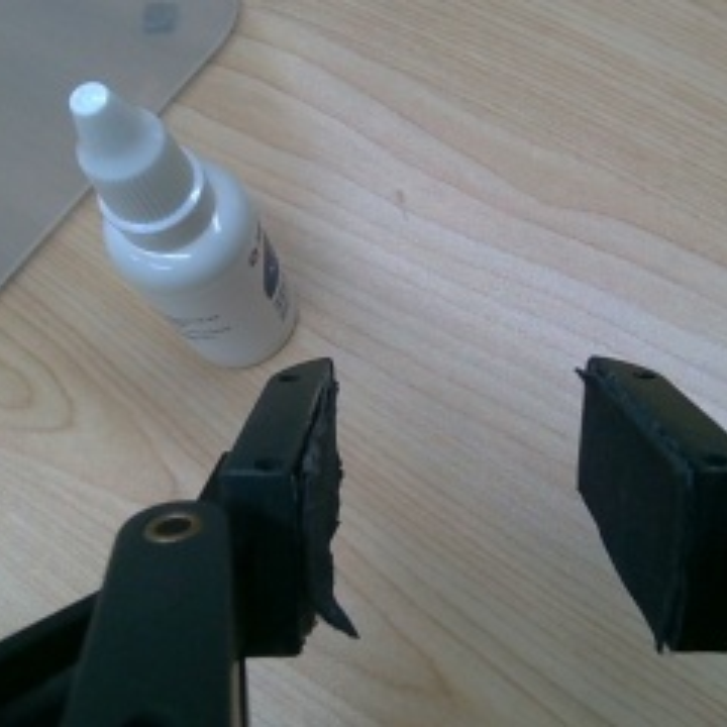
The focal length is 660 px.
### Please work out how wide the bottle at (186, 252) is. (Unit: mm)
30 mm.

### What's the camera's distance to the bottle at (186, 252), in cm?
12.7 cm.

